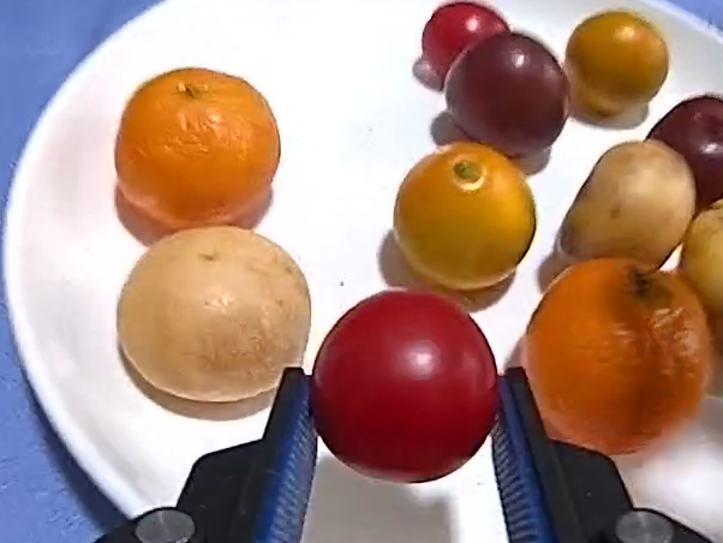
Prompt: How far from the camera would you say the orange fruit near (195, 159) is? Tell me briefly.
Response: 187 mm, roughly.

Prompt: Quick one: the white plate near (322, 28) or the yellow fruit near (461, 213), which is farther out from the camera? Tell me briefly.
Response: The white plate is the more distant one.

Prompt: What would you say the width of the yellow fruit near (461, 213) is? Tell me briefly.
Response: Probably around 36 mm.

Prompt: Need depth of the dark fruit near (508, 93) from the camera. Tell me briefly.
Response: That's 220 mm.

